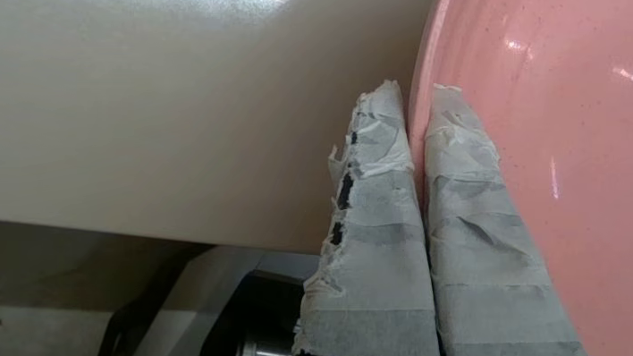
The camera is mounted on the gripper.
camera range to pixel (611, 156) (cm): 15.7
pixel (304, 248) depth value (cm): 23.4
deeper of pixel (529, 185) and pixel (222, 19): pixel (222, 19)
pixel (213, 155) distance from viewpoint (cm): 22.0
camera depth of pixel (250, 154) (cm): 22.4
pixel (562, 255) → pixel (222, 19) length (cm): 14.3
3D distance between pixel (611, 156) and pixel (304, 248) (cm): 12.2
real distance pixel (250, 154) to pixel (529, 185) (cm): 10.9
